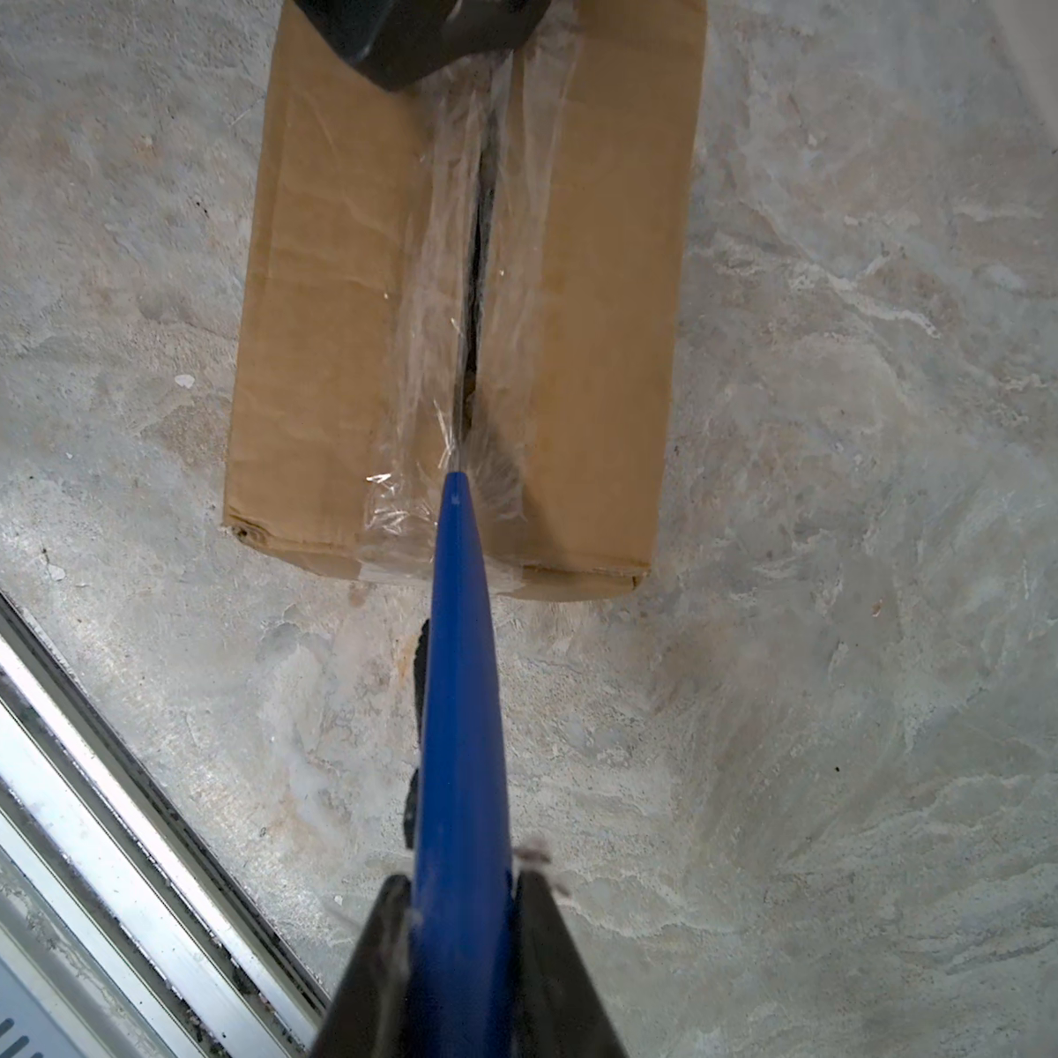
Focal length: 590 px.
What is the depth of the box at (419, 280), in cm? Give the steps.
True span ≈ 12.8 cm
Edge pixels: (249, 263), (678, 306)
Apparent span = √((678 − 249)² + (306 − 263)²) = 431 px
Distance = focal length × true span / apparent span = 590 × 12.8 / 431 = 17.5 cm
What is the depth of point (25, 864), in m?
0.289
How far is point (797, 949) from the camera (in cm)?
38.2
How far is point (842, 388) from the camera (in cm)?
38.8
